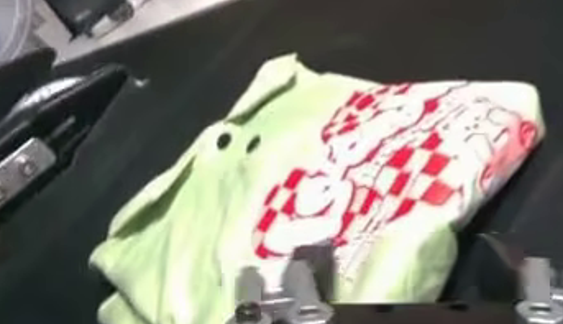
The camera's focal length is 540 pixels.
nearer of pixel column 197, row 69 and pixel column 53, row 259 ... Pixel column 53, row 259.
Euclidean pixel column 53, row 259–pixel column 440, row 23 ... 413 mm.
Euclidean pixel column 212, row 74–pixel column 499, row 204 ... 477 mm.
pixel column 54, row 112 camera distance ... 254 mm.
